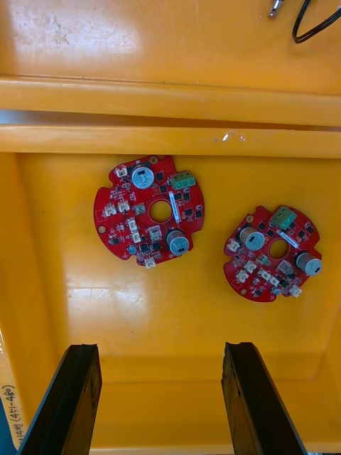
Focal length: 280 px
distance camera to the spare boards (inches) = 9.0
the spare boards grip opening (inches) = 3.6
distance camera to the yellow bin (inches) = 9.8
